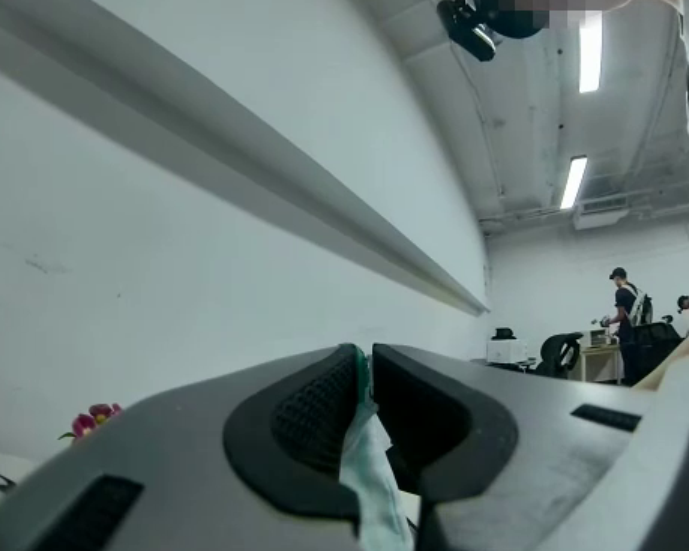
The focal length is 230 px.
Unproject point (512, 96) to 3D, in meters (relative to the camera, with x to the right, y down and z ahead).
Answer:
(1.820, -1.867, 1.583)

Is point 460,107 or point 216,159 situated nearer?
point 216,159

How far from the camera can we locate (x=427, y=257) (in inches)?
49.33

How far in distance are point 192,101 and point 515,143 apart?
3437mm

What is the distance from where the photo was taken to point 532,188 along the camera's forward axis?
2921 millimetres

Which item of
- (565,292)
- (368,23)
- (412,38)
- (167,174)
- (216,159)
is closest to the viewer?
(167,174)

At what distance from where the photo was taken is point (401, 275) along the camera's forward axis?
1.29 metres

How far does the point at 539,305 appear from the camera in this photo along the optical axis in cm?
359.6

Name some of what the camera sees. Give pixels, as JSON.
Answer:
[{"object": "pencil pouch", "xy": [373, 484]}]

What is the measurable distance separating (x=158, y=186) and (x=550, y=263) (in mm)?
5521

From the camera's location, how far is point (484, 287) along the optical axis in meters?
3.29

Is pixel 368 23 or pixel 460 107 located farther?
pixel 460 107

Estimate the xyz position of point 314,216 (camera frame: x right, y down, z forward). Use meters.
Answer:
(-0.109, -0.206, 0.786)

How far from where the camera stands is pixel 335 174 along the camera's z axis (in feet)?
2.07

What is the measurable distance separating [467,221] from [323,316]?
257.4cm

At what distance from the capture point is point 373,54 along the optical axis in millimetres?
933

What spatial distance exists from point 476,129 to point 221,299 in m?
2.80

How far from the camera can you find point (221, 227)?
21.11 inches
